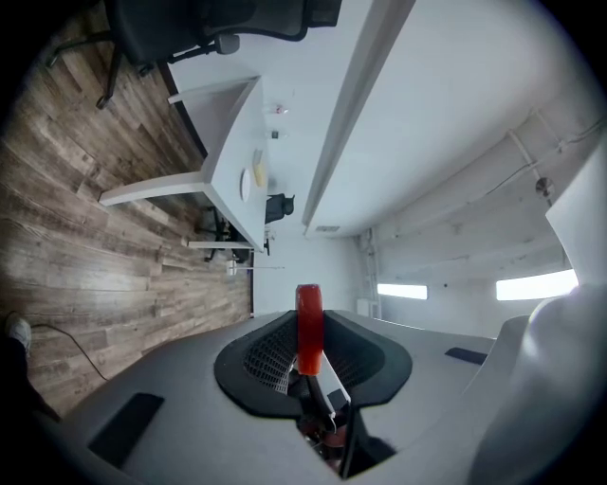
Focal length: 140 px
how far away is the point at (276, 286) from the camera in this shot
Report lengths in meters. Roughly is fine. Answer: 3.58 meters.
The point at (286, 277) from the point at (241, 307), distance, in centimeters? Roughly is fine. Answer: 137 centimeters.
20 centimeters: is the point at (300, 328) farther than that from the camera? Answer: Nope.
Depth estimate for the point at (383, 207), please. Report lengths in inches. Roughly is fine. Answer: 92 inches.
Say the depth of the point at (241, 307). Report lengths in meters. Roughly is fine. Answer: 2.70 meters.
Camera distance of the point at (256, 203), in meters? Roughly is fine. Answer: 0.99 meters.
